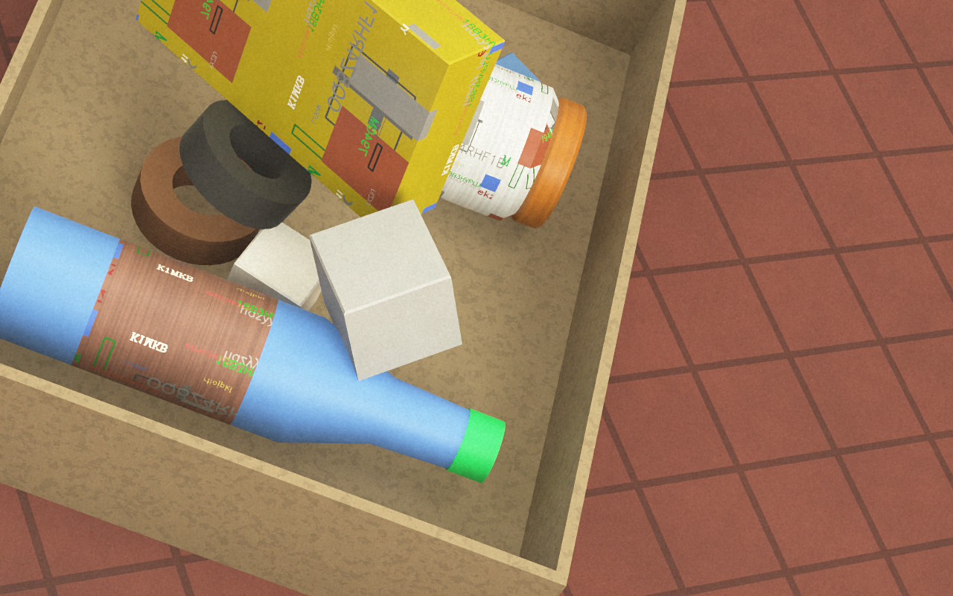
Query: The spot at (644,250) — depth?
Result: 131.0 centimeters
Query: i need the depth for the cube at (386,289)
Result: 109.8 centimeters
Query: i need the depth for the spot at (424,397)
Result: 114.6 centimeters
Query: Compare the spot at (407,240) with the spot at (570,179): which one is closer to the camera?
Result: the spot at (407,240)
